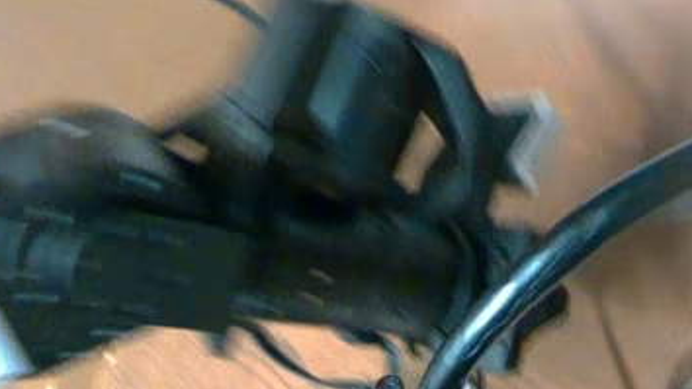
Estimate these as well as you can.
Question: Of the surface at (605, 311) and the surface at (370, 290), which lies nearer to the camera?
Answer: the surface at (370, 290)

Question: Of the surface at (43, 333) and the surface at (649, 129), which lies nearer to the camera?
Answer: the surface at (43, 333)

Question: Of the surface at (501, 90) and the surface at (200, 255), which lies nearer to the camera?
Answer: the surface at (200, 255)

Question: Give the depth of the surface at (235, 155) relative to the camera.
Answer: 20.5 cm

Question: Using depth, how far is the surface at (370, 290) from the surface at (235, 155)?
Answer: 7.2 cm

